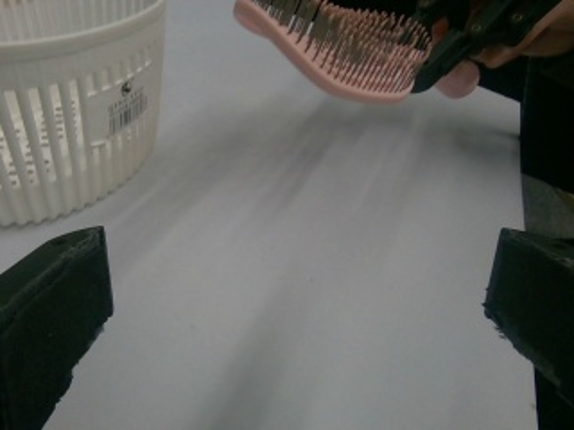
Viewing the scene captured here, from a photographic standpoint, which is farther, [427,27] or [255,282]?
[427,27]

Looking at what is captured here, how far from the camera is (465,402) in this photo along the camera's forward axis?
0.198 meters

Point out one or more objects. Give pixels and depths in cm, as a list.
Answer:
- small barcode label [117,111]: 18.9 cm

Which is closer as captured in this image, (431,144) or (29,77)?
(29,77)

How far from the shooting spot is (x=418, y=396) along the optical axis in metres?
0.194

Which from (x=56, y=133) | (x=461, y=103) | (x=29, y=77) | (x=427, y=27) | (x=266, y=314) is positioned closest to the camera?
(x=29, y=77)

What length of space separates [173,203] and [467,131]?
31.4 centimetres

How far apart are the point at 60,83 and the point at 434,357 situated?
8.78 inches

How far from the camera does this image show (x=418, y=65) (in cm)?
24.4

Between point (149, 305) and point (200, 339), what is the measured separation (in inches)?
1.20

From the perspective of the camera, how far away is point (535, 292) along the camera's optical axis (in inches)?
3.08

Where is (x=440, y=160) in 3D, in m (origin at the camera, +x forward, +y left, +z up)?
(0.355, -0.136, 0.049)

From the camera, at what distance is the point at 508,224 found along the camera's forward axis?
31.2 centimetres

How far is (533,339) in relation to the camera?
0.079 metres

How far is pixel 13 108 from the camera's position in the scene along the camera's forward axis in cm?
16.3

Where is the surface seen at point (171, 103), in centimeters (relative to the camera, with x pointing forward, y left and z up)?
(31.3, 9.5, 9.2)

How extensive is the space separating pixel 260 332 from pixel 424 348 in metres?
0.090

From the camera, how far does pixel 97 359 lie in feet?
0.541
